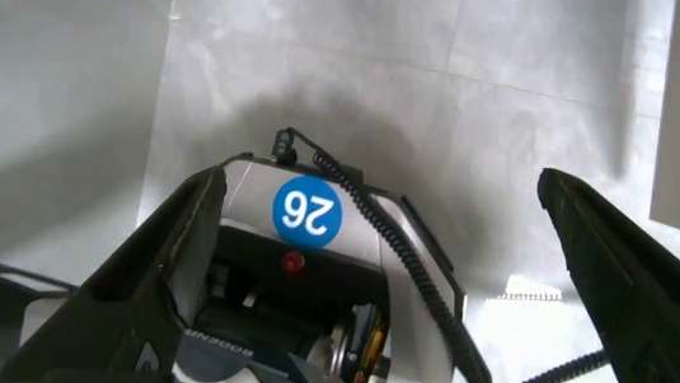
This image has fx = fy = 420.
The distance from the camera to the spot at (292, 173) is 55 centimetres.
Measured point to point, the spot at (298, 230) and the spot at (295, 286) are 8 centimetres apart.
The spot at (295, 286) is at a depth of 56 centimetres.
